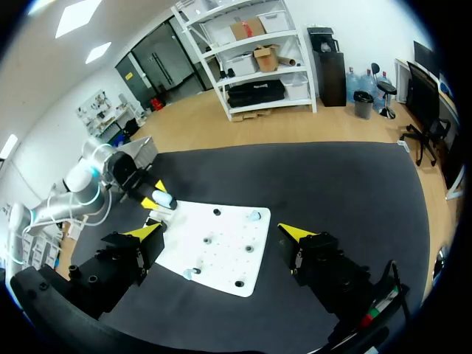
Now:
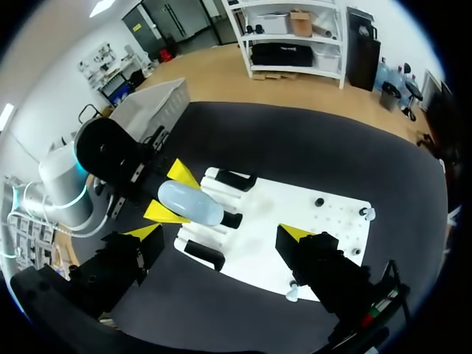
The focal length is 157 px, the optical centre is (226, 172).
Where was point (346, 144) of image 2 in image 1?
[256, 166]
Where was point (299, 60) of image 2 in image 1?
[271, 96]
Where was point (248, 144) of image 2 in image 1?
[184, 180]
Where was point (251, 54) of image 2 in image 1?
[227, 98]
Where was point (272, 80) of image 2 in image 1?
[250, 120]
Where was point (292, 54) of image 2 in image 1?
[264, 91]
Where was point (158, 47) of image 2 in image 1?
[149, 96]
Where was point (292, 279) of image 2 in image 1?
[198, 268]
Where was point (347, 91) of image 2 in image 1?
[321, 113]
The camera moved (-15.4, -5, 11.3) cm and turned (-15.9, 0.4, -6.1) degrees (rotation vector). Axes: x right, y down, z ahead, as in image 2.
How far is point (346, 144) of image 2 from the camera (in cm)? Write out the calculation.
In image 1: (256, 166)
Lens distortion: too large to triangulate
Depth: about 22.5 cm
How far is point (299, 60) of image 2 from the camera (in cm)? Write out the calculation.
In image 1: (271, 96)
Lens distortion: too large to triangulate
Depth: about 126.4 cm
